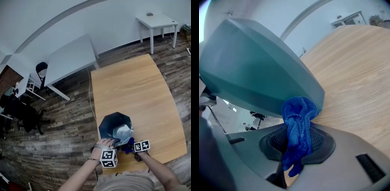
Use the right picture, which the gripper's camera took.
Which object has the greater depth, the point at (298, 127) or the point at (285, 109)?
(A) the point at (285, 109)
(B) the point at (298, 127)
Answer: A
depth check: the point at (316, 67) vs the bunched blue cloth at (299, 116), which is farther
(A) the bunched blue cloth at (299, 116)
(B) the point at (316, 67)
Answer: B
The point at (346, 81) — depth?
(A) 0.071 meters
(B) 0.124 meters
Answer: B
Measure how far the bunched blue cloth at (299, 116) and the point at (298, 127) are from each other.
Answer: 0.017 meters
